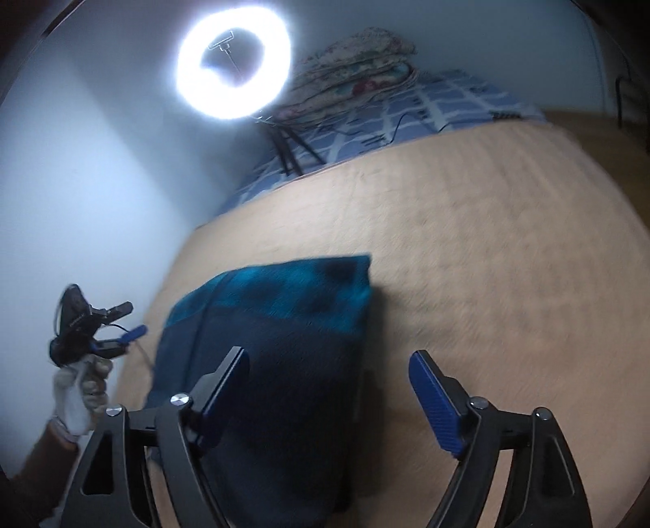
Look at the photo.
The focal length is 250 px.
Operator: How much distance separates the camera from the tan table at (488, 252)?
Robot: 8.3 inches
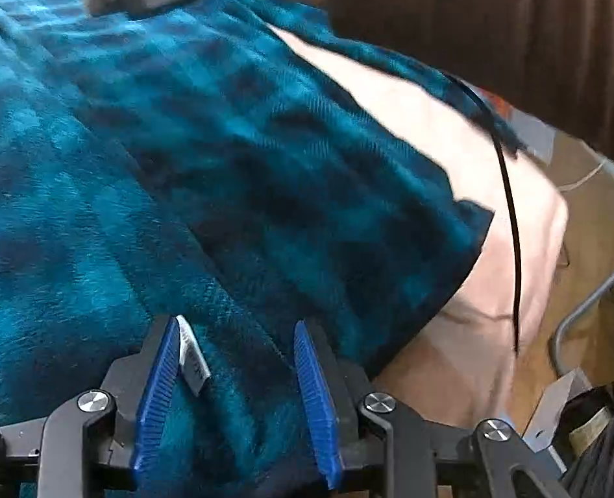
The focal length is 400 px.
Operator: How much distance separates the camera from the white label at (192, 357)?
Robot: 4.6 inches
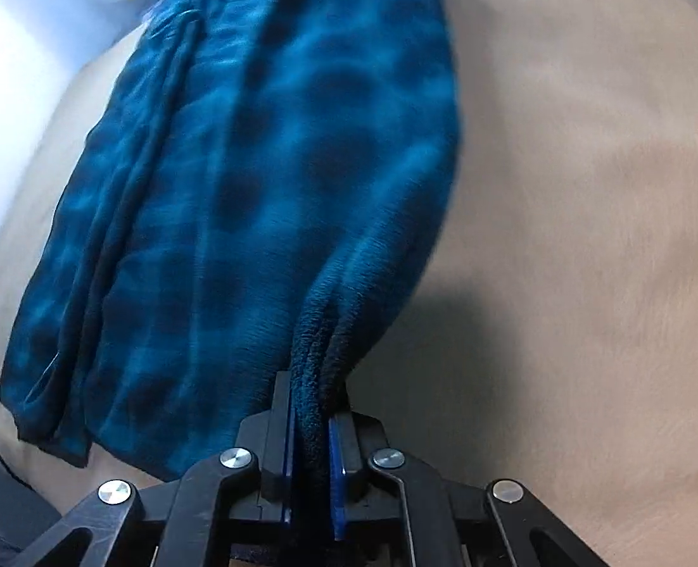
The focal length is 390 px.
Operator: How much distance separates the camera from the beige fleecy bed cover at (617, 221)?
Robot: 6.0 inches
